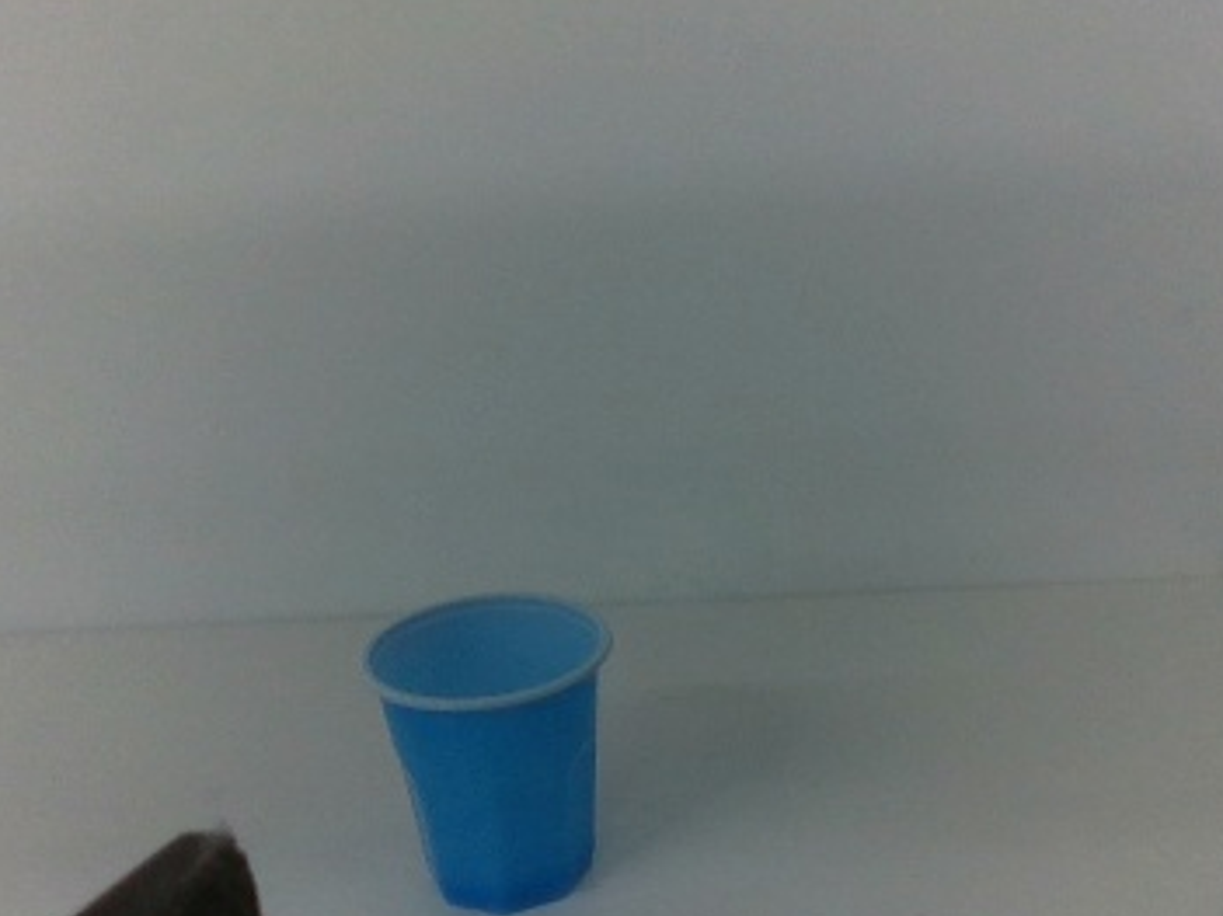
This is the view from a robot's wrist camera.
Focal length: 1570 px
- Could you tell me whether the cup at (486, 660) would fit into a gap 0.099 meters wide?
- Yes
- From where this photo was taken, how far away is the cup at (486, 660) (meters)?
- Approximately 0.472 meters
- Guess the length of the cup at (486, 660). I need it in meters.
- Approximately 0.092 meters
